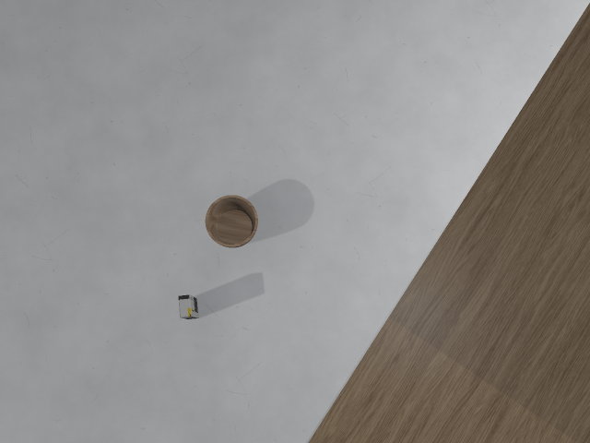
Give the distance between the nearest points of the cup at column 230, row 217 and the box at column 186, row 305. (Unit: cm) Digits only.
5
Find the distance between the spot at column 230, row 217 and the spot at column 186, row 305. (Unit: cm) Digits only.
10
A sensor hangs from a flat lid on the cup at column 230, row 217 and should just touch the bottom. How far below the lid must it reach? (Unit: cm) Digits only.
4
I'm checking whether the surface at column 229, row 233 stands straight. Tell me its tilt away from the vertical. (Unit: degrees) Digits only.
90
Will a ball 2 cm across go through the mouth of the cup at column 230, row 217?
yes
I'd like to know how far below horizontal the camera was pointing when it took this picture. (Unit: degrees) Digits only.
80
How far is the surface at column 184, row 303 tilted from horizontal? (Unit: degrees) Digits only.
1
